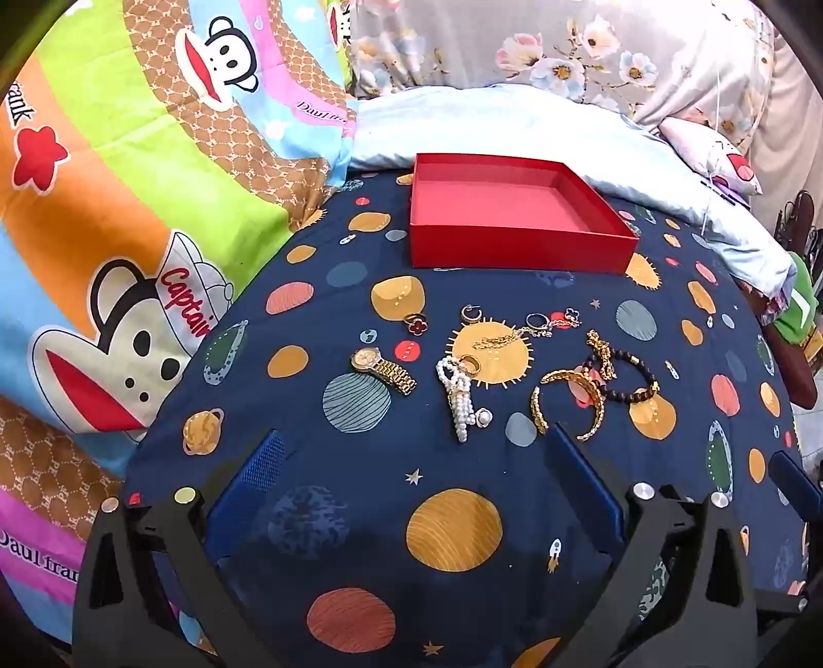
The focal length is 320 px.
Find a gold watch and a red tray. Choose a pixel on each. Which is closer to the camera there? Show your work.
Gold watch: at (367, 360), depth ≈ 23.0 cm
Red tray: at (487, 212), depth ≈ 38.0 cm
Depths: 23.0 < 38.0
Closer to the camera: gold watch
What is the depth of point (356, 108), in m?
0.688
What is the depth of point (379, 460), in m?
0.186
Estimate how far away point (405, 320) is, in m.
0.259
